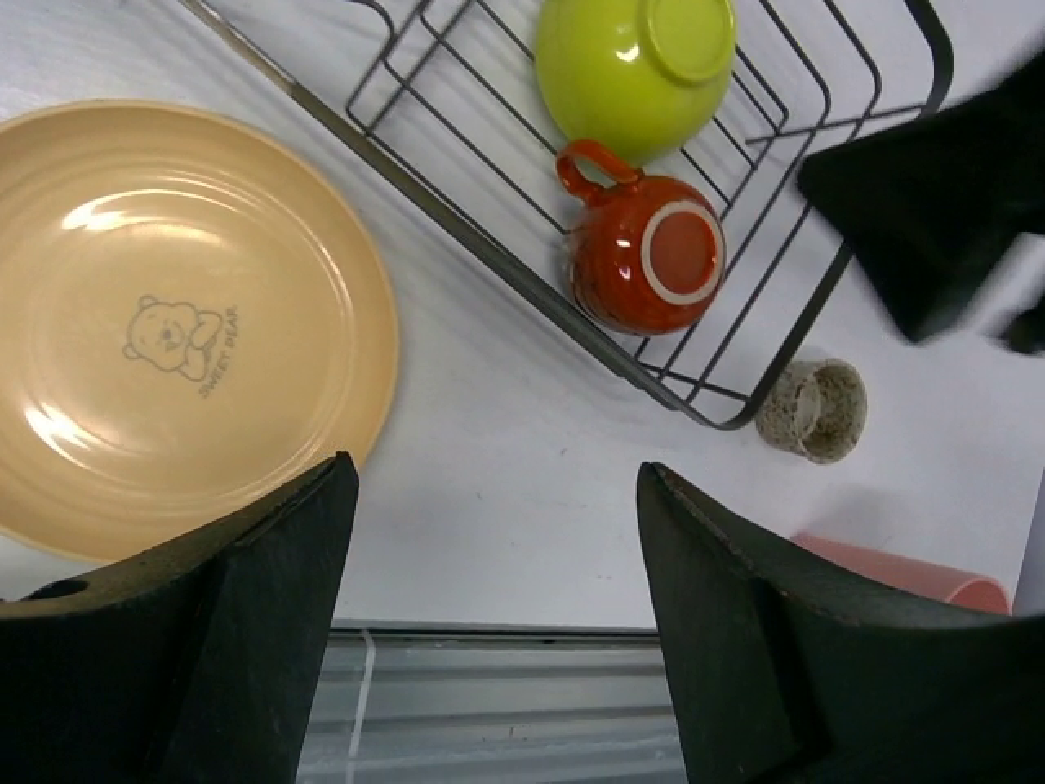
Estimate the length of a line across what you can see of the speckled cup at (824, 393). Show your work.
Real span ≈ 7.2 cm
Opposite edges: (795, 453), (841, 361)
Apparent span = √((841 − 795)² + (453 − 361)²) = 103 px
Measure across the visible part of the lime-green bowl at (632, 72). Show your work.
Real span ≈ 9.5 cm
Opposite edges: (539, 82), (729, 82)
Apparent span = 729 − 539 = 190 px
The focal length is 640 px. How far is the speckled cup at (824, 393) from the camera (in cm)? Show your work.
Depth = focal length × real span / apparent span = 640 × 7.2 / 103 = 44.7 cm
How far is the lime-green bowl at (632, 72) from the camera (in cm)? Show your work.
Depth = focal length × real span / apparent span = 640 × 9.5 / 190 = 32.0 cm
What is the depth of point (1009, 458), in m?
0.602
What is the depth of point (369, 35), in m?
0.319
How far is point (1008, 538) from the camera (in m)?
0.615
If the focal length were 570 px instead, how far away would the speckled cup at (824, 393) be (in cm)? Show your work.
Depth = focal length × real span / apparent span = 570 × 7.2 / 103 = 39.8 cm
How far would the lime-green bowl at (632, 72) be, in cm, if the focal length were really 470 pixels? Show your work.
Depth = focal length × real span / apparent span = 470 × 9.5 / 190 = 23.5 cm
